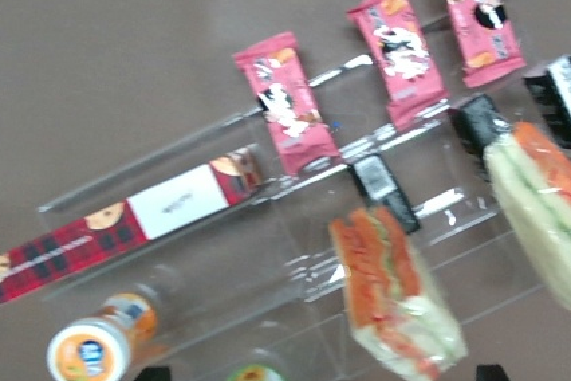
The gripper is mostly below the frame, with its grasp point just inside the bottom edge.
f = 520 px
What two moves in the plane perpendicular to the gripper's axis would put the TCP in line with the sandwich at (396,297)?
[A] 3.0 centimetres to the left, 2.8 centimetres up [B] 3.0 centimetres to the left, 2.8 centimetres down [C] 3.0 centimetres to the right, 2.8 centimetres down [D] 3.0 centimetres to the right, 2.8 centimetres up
[C]
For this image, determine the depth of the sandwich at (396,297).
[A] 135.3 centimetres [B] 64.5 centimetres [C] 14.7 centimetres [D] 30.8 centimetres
[D]
